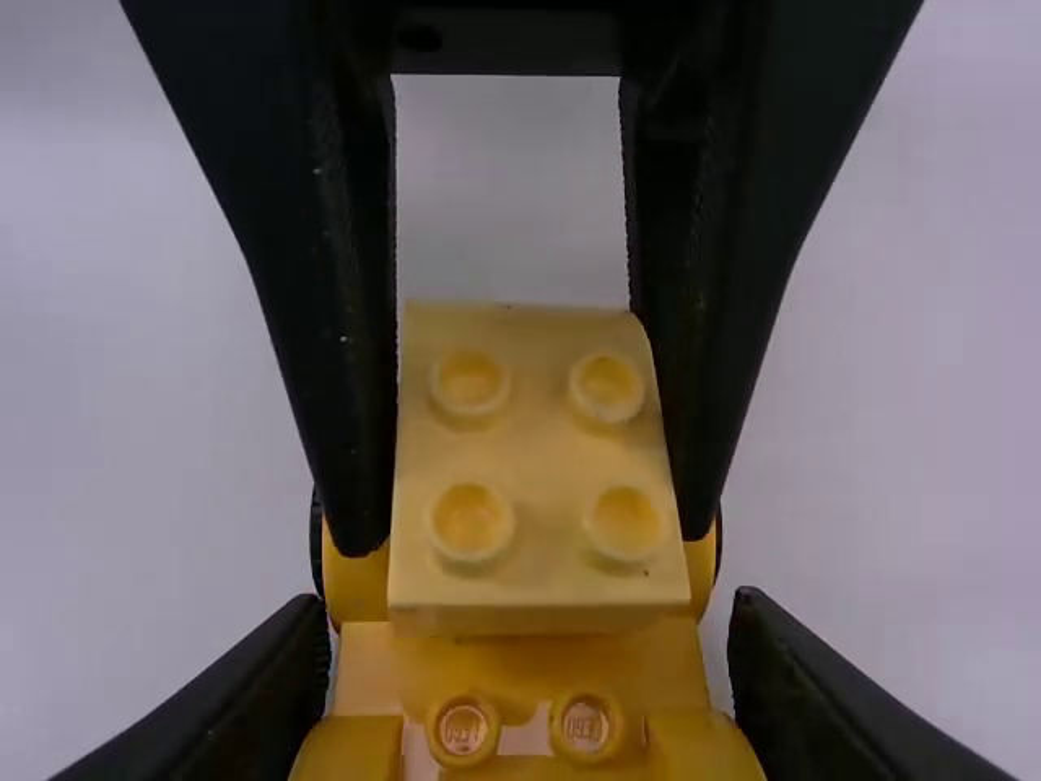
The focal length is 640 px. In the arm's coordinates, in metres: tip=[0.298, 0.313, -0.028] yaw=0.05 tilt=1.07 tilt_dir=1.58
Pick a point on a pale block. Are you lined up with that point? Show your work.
Pale block: at (537, 464)
Going straight down, the gripper lands at: (527, 632)
Gap right in the picture ≈ 0.000 m
Gap up in the picture ≈ 0.010 m
Picture right, in the arm's axes = (cos(yaw), sin(yaw)) = (cos(0.05), sin(0.05)) = (0.999, 0.050)
Picture up, in the arm's axes = (-sin(yaw), cos(yaw)) = (-0.050, 0.999)
Move = gap right · picture right + gap up · picture up = 0.000 · (0.999, 0.050) + 0.010 · (-0.050, 0.999) = (-0.001, 0.010) m
Goal = tip + move = (0.298, 0.313) + (-0.001, 0.010) = (0.297, 0.323) m
Distance to move = √((-0.001)² + 0.010²) = 0.010 m
Lined up (within 0.02 m)? 0.010 < 0.02, so yes
